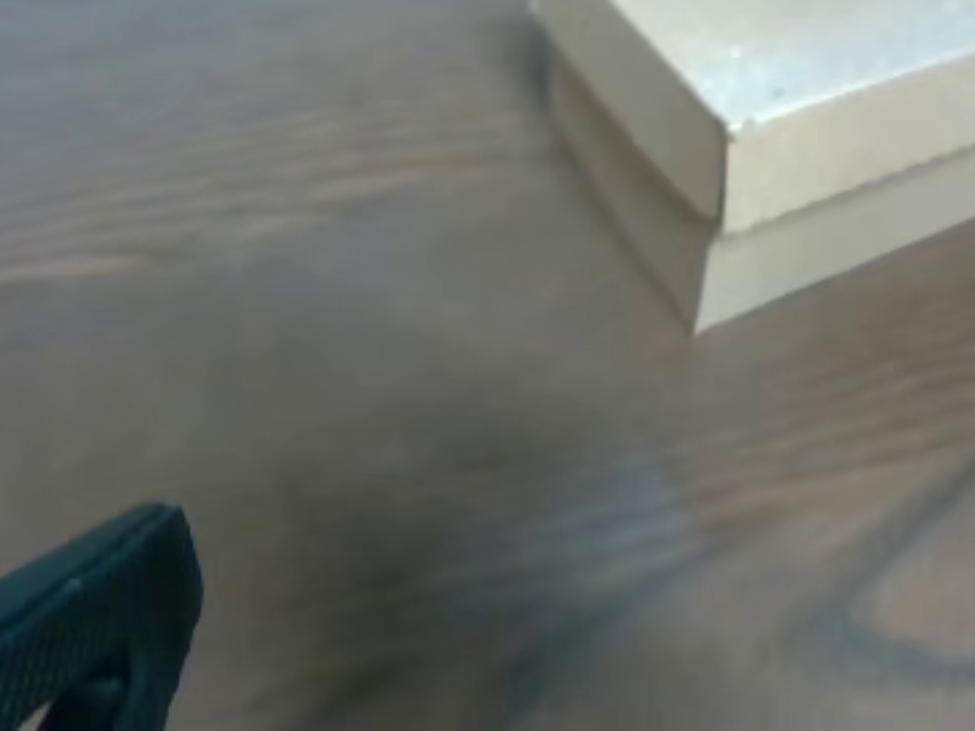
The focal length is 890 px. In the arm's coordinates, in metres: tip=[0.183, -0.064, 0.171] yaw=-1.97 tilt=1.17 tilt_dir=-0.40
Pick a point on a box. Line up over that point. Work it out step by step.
Box: at (840, 20)
Spot straight below the gripper: below the picture
Offset right in the picture ≈ 0.079 m
Offset up in the picture ≈ 0.203 m
Picture right, in the arm's axes = (cos(yaw), sin(yaw)) = (cos(-1.97), sin(-1.97)) = (-0.389, -0.921)
Picture up, in the arm's axes = (-sin(yaw), cos(yaw)) = (0.921, -0.389)
Move = offset right × picture right + offset up × picture up = 0.079 × (-0.389, -0.921) + 0.203 × (0.921, -0.389) = (0.156, -0.152) m
Goal = tip + move = (0.183, -0.064) + (0.156, -0.152) = (0.339, -0.216) m
Distance to move = √(0.156² + (-0.152)²) = 0.218 m
Lined up before the move (within 0.02 m)? 0.218 ≥ 0.02, so no
